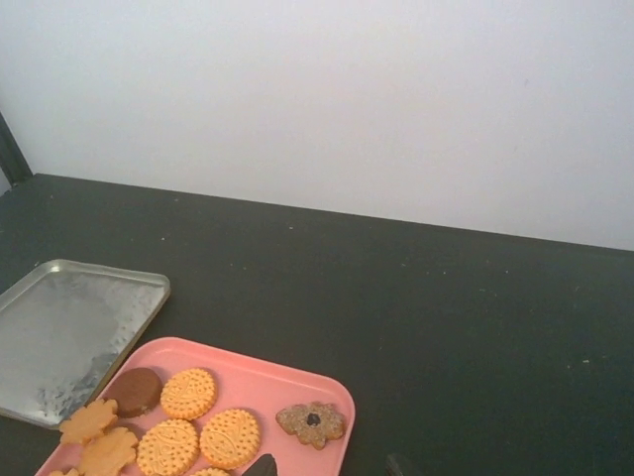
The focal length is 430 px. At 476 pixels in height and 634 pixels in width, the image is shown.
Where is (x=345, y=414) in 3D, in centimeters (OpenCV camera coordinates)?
(2.4, 14.7, 35.7)

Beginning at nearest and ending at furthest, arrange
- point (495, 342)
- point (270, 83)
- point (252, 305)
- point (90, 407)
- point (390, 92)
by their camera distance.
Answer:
point (90, 407) → point (495, 342) → point (252, 305) → point (390, 92) → point (270, 83)

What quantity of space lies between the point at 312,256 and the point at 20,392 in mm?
322

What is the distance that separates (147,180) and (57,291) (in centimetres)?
25.8

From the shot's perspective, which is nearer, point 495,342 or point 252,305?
point 495,342

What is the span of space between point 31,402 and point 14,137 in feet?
1.769

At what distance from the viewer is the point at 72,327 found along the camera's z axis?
450 millimetres

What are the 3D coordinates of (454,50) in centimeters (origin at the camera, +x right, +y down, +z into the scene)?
(14.7, -20.1, 45.4)

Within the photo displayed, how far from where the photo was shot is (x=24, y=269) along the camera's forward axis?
54.1 centimetres

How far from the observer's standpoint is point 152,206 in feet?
2.106

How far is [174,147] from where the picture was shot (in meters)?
0.644

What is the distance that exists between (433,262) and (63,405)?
0.404 metres

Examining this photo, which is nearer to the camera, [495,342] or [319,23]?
[495,342]

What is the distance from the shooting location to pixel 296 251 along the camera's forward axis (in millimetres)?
540

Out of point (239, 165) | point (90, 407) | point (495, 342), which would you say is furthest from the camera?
point (239, 165)

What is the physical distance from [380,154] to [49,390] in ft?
1.445

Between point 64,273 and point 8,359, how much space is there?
12.6 cm

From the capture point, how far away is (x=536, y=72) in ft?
1.459

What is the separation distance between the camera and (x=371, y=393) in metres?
0.376

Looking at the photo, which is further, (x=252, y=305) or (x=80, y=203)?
(x=80, y=203)

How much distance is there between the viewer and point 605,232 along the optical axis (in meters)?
0.528

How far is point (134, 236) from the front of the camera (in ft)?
1.910

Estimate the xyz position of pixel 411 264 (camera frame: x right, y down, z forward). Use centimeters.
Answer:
(11.3, 3.1, 50.8)
